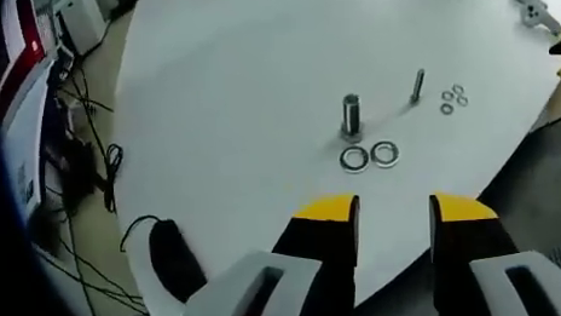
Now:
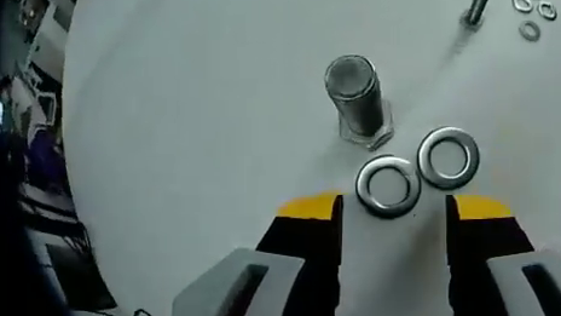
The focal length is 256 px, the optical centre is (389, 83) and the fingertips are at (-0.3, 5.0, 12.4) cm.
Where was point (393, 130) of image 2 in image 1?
[363, 136]
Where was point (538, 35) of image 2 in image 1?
[451, 112]
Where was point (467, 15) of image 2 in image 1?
[412, 95]
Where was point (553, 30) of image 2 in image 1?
[461, 111]
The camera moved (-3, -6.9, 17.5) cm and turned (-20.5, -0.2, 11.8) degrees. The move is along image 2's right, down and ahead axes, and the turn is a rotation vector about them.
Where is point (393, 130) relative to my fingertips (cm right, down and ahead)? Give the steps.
In image 1: (363, 136)
Lens distortion: small
With the camera's turn undone = (363, 136) rotated by (20.5, 0.2, -11.8) degrees = (366, 48)
Disparity in y = 48 − 130 = -82 px
Pixels from centre = 48 − 83 = -35 px
Depth = (focal length × move down − pixels from centre × move ahead) / disparity = (256 × (-6.9) − (-35) × 17.5) / (-82) = (-1766.4 − (-612.5)) / (-82) = -1153.9 / (-82) = 14.1 cm
Right of the camera = (x − centre x) × depth / focal length = (393 − 389) × 14.1 / 256 = 0.2 cm
Down from the camera = (y − centre y) × depth / focal length = (130 − 83) × 14.1 / 256 = 2.6 cm
From the fingertips = (right, down, depth) − fingertips = (0.2, 2.6, 14.1) − (-0.3, 5.0, 12.4) = (0.5, -2.4, 1.7) cm
Between the fingers? no
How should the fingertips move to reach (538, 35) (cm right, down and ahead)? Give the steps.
In image 1: (451, 112)
Lens distortion: too large to triangulate
Depth by eye ≈ 17.3 cm
Right of the camera ≈ 11.6 cm
Down from the camera ≈ -3.7 cm
From the fingertips = (right, down, depth) − fingertips = (11.6, -3.7, 17.3) − (-0.3, 5.0, 12.4) = (11.9, -8.7, 4.9) cm
Between the fingers? no
